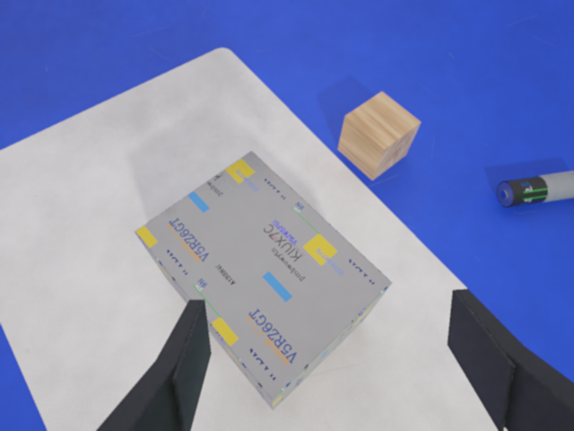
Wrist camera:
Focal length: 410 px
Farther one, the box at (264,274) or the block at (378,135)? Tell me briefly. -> Looks like the block.
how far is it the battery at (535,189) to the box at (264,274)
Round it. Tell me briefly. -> 23 cm
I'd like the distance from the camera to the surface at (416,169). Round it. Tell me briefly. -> About 34 cm.
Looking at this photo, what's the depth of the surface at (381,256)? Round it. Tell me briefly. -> Estimated at 30 cm.
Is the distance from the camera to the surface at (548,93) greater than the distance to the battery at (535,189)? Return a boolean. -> true
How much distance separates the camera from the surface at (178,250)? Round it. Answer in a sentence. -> It's about 21 cm away.
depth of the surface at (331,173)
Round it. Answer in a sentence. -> It's about 33 cm away.
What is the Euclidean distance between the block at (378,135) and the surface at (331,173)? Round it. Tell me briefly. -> Approximately 5 cm.
